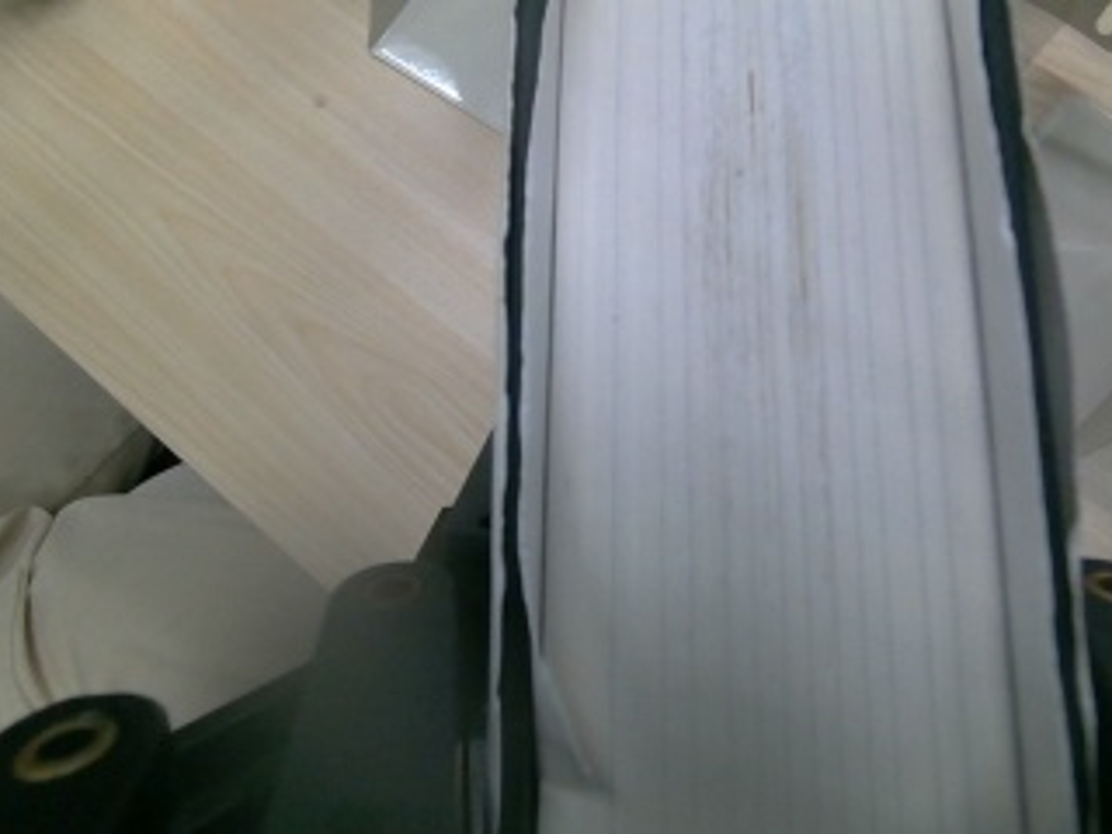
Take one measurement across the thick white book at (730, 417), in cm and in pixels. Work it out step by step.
Actual span: about 4.8 cm
Endpoints: (505, 417), (1047, 417)
Apparent span = 1047 - 505 = 542 px
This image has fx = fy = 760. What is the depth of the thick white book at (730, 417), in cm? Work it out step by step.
Depth = focal length * actual span / apparent span = 760 * 4.8 / 542 = 6.7 cm
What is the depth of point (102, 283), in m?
0.320
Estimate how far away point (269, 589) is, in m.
0.387
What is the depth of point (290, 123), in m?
0.322
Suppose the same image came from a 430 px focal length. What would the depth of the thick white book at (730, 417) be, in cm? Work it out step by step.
Depth = focal length * actual span / apparent span = 430 * 4.8 / 542 = 3.8 cm
